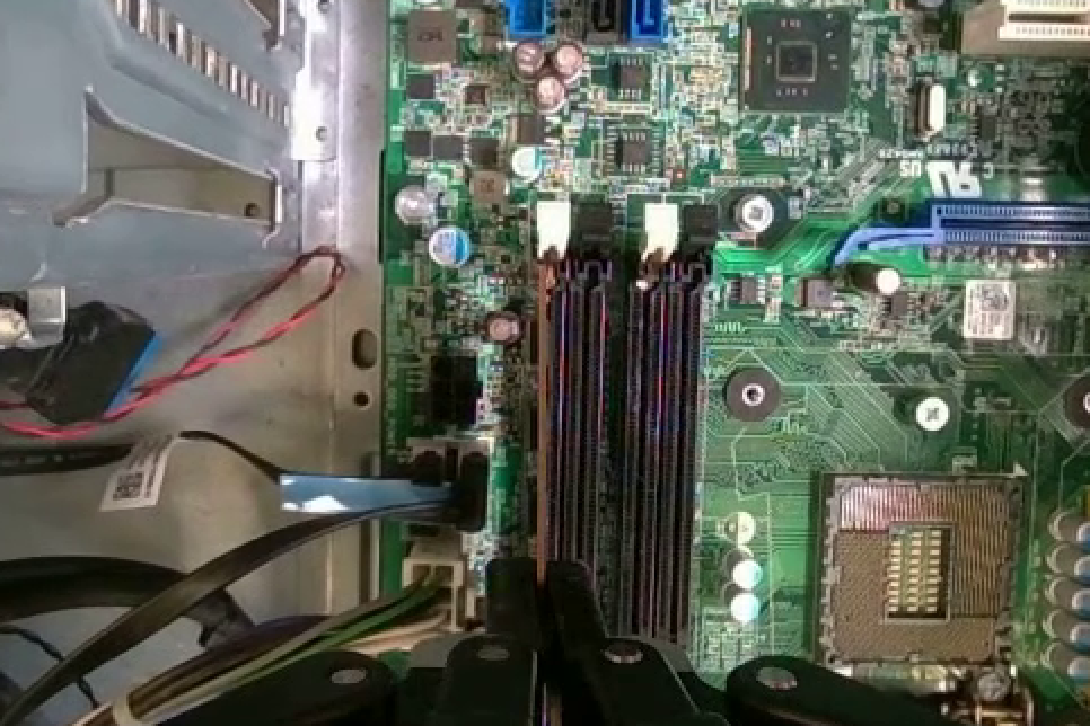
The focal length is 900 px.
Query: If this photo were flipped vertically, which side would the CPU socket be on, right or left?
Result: right
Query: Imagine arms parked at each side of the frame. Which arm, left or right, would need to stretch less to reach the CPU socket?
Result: right
